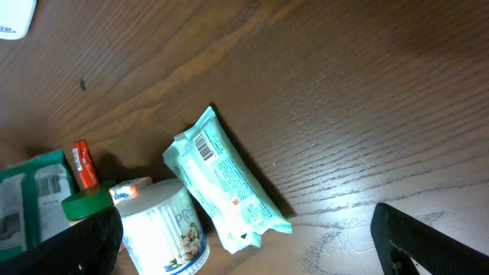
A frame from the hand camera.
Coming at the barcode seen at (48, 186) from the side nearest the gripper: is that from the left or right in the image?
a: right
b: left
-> a
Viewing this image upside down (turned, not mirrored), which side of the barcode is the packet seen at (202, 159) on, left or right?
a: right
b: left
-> b
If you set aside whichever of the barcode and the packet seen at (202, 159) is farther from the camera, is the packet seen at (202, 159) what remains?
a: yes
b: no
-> a
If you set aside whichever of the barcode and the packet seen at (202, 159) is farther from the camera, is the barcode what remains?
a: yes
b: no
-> b
